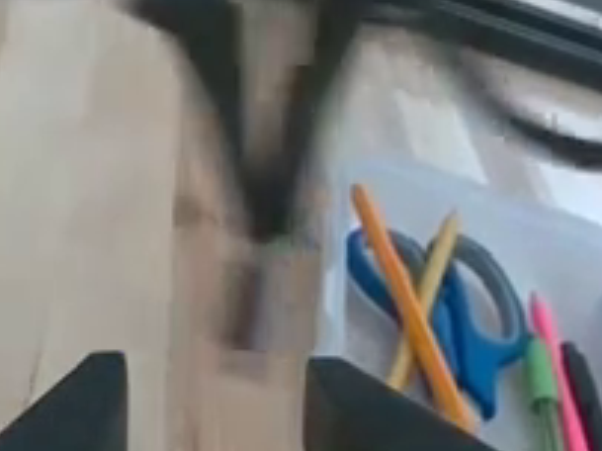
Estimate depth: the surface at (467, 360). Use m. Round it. It's about 0.37 metres away.
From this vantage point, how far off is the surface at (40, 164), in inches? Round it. Around 15 inches.
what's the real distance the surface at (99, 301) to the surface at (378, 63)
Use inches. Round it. 13 inches
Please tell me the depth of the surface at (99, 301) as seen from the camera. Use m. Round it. I'd estimate 0.34 metres.
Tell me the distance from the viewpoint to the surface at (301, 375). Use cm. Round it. Around 35 centimetres.
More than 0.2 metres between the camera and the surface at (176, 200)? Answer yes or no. Yes.
